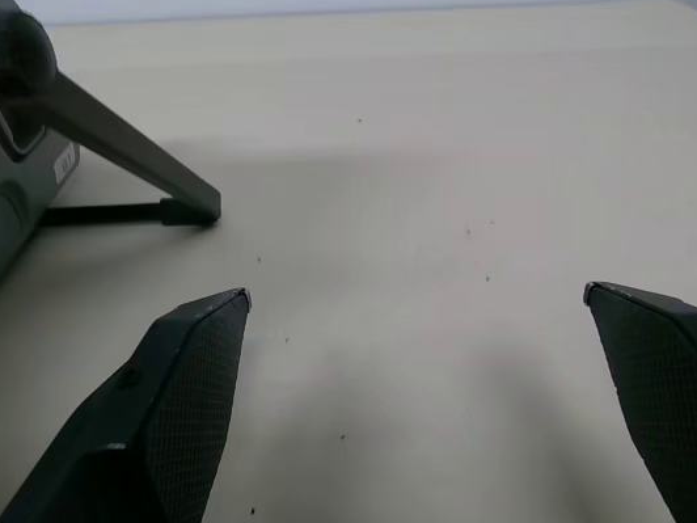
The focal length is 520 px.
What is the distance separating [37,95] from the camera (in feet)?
0.336

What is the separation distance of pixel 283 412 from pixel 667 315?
0.087 meters

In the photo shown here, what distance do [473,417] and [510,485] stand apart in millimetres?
18

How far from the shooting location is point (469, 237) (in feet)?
0.605

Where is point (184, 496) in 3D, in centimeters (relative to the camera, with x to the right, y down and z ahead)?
(-2.3, 3.2, 7.1)

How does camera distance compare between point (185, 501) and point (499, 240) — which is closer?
point (185, 501)

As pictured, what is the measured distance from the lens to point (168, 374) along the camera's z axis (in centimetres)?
6.9

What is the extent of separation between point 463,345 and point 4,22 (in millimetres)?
123

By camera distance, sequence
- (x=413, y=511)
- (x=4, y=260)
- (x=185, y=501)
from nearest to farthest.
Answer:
(x=185, y=501)
(x=413, y=511)
(x=4, y=260)

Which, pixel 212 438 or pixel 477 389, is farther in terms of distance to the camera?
pixel 477 389

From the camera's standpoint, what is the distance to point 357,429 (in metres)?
0.124

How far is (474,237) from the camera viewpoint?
184mm

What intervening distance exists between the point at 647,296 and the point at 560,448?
45mm

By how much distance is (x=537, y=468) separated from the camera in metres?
0.112

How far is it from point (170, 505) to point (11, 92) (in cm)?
8.0

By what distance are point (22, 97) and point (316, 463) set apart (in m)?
0.096

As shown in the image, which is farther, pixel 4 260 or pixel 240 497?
pixel 4 260

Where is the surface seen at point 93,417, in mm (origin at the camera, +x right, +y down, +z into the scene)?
(-31, 19, 63)

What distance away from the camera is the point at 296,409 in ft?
0.418

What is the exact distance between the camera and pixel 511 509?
106mm

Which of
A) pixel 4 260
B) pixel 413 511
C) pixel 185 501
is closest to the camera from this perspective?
pixel 185 501

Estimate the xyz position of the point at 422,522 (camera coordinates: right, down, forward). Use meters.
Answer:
(0.015, 0.054, 0.107)

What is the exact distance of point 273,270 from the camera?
177 mm
